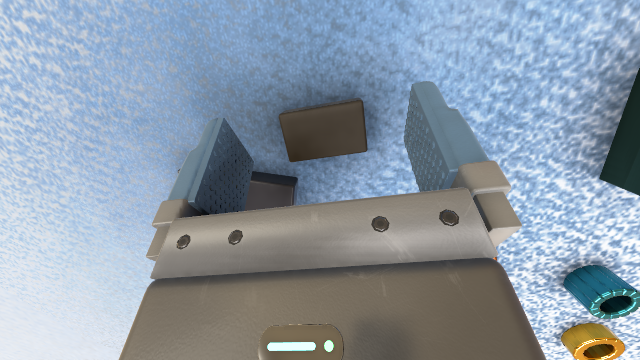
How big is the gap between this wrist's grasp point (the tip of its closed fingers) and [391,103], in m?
0.060

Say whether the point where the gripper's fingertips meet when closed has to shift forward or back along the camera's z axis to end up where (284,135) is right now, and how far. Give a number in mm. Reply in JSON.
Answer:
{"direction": "forward", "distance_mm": 23}

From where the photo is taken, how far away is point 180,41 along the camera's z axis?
0.149m

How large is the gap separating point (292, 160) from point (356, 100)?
0.058 m

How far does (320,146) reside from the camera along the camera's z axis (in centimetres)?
15.2

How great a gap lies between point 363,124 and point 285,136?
5.2cm

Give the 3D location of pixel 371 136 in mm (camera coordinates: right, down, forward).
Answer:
(37, -32, 165)

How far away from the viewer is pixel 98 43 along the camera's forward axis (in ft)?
0.504

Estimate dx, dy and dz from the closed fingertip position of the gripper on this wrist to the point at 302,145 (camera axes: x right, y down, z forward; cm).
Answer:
(-1.1, 0.5, 2.5)

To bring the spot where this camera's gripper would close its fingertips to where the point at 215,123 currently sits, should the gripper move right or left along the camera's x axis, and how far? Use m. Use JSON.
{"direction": "left", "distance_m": 0.054}

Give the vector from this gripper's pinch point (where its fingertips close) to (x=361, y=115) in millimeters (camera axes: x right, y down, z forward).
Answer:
(26, -11, 13)

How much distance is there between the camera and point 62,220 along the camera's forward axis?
0.743ft

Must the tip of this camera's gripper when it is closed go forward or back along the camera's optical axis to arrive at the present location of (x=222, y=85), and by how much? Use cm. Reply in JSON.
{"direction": "forward", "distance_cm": 3.0}

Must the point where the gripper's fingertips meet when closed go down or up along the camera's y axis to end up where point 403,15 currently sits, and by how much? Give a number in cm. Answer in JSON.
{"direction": "up", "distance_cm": 6.8}

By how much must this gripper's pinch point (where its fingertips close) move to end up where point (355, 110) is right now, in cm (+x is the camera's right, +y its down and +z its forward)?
(2.2, -1.4, 1.2)

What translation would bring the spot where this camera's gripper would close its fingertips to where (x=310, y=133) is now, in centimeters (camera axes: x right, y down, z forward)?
(-0.6, -0.2, 2.1)

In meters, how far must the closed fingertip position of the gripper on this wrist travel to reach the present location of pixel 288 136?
0.031

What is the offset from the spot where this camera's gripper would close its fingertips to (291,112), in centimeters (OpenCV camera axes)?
(-1.8, -1.4, 1.7)

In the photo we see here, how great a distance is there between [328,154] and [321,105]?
0.032 m

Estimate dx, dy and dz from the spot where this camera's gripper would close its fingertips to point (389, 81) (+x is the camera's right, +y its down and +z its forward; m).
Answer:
(0.046, -0.036, 0.020)
